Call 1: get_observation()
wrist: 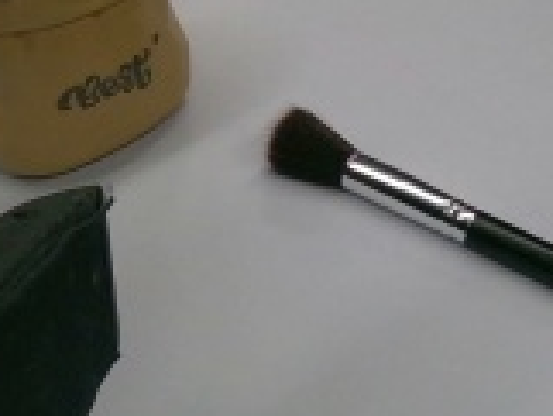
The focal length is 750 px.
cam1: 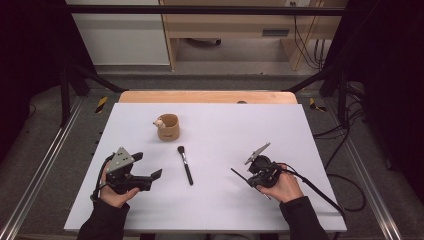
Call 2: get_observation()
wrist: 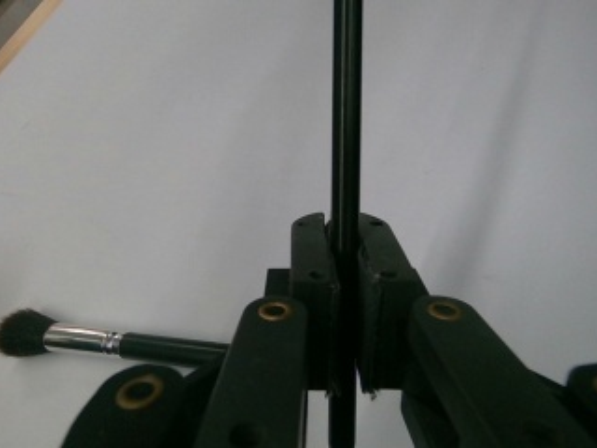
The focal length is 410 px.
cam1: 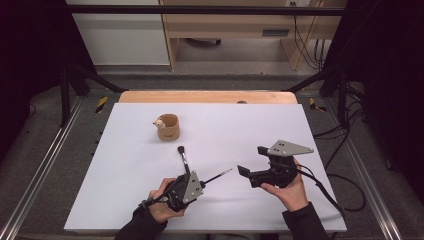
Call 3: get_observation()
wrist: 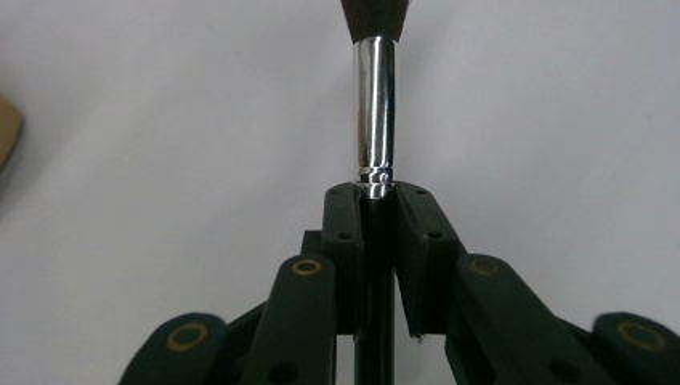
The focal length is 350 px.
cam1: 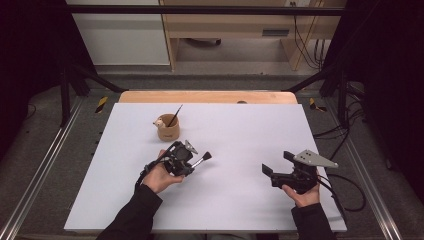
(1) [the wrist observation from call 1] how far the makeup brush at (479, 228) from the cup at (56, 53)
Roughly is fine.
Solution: around 0.14 m
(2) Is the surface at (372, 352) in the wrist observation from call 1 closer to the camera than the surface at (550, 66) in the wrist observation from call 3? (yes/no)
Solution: no
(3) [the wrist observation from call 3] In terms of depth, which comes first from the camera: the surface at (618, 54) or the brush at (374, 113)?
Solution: the brush at (374, 113)
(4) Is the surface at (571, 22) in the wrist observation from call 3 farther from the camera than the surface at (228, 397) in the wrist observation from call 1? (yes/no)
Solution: no
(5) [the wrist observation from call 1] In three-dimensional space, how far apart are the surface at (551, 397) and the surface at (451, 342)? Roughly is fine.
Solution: around 0.03 m
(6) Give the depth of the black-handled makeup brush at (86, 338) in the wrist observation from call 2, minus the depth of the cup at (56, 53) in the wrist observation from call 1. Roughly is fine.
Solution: -0.04 m
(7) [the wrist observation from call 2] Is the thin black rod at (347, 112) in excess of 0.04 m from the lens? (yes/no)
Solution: yes
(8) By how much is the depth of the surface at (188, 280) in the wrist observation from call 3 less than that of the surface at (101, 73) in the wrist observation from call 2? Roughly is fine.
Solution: 0.16 m
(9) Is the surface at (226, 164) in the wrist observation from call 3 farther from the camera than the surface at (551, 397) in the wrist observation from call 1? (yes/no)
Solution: no
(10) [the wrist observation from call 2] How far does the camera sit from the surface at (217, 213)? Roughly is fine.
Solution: around 0.21 m
